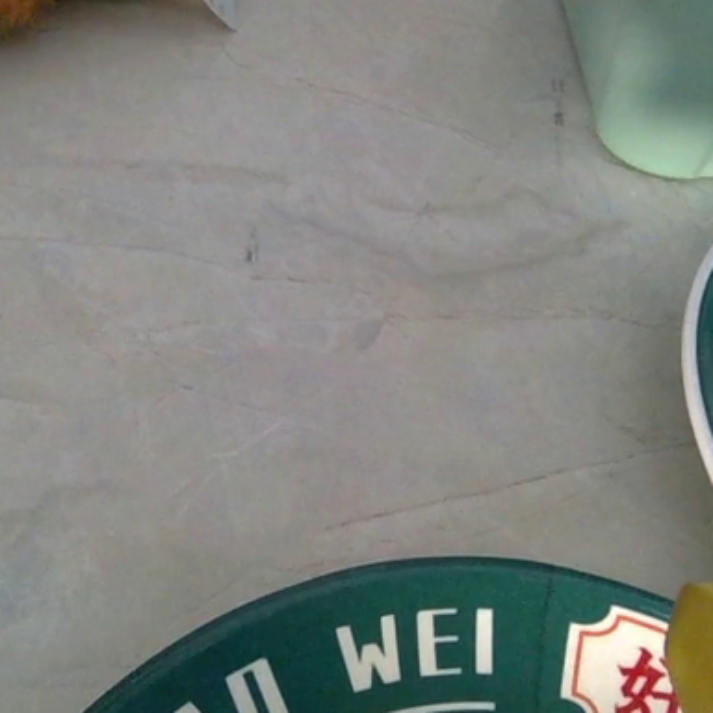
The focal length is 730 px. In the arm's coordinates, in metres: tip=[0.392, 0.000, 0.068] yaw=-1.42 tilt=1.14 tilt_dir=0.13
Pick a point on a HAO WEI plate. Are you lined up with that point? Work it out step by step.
HAO WEI plate: pixel (344, 656)
Going straight down, the gripper lands at: (295, 695)
Offset right in the picture ≈ 0.008 m
Offset up in the picture ≈ 0.006 m
Picture right, in the arm's axes = (cos(yaw), sin(yaw)) = (cos(-1.42), sin(-1.42)) = (0.150, -0.989)
Picture up, in the arm's axes = (-sin(yaw), cos(yaw)) = (0.989, 0.150)
Move = offset right · picture right + offset up · picture up = 0.008 · (0.150, -0.989) + 0.006 · (0.989, 0.150) = (0.007, -0.007) m
Goal = tip + move = (0.392, 0.000) + (0.007, -0.007) = (0.399, -0.007) m
Length of the move = √(0.007² + (-0.007)²) = 0.010 m
Lined up (within 0.02 m)? 0.010 < 0.02, so yes
